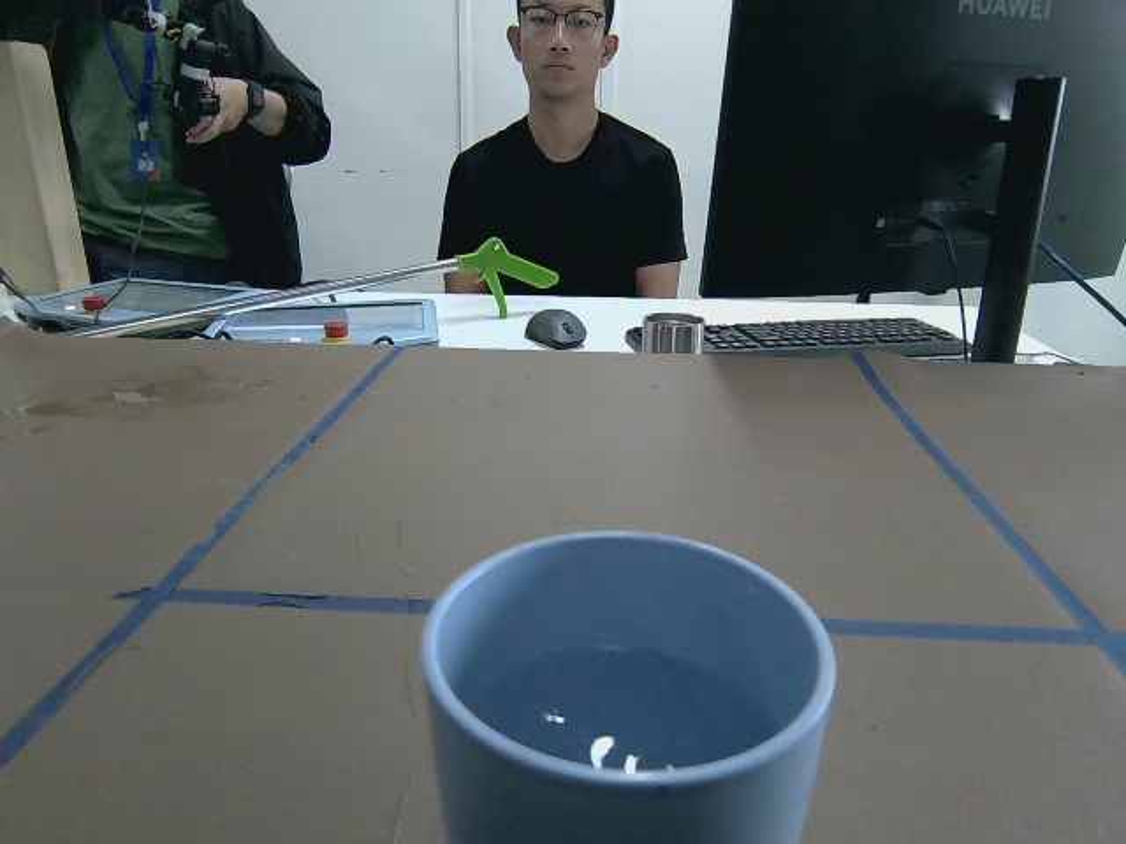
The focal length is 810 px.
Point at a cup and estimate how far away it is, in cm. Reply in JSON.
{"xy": [630, 684], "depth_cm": 19.7}
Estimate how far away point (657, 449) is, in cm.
51.9
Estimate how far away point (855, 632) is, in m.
0.337
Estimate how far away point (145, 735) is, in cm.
27.4
